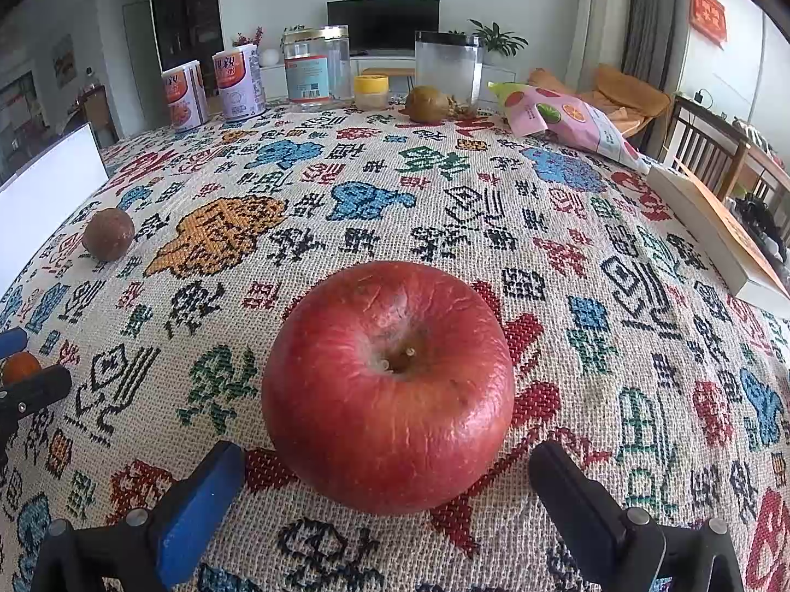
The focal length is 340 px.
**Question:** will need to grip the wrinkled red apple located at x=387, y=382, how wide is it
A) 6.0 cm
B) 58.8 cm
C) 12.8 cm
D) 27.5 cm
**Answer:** A)

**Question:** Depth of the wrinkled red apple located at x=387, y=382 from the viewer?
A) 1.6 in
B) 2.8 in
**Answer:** B)

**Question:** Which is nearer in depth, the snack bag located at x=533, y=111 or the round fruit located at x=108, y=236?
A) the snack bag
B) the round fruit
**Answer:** B)

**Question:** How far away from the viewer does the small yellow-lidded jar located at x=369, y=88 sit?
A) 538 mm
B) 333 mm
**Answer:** B)

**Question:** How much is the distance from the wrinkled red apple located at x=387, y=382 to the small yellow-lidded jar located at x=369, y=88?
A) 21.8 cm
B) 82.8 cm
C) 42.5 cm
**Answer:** C)

